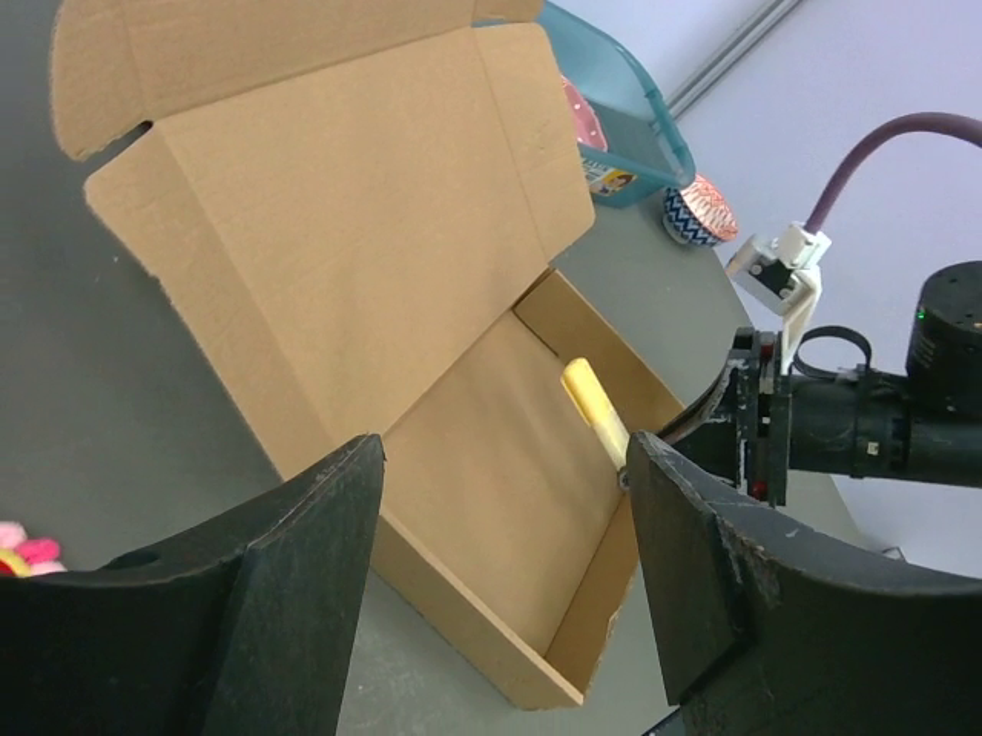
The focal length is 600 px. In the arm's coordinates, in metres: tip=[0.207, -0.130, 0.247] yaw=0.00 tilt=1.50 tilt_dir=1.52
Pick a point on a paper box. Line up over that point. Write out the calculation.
Paper box: pixel (349, 187)
Going straight down, the gripper lands at: (248, 621)
Gap right in the picture ≈ -0.029 m (as if seen from straight overhead; perspective puts the point's pixel right of the landing spot)
Gap up in the picture ≈ 0.193 m
Picture right, in the arm's axes = (cos(yaw), sin(yaw)) = (cos(0.00), sin(0.00)) = (1.000, 0.000)
Picture up, in the arm's axes = (-sin(yaw), cos(yaw)) = (0.000, 1.000)
Move = gap right · picture right + gap up · picture up = -0.029 · (1.000, 0.000) + 0.193 · (0.000, 1.000) = (-0.029, 0.193) m
Target = tip + move = (0.207, -0.130) + (-0.029, 0.193) = (0.178, 0.063) m
Length of the move = √((-0.029)² + 0.193²) = 0.195 m
Lined up already (within 0.02 m)? 0.195 ≥ 0.02, so no
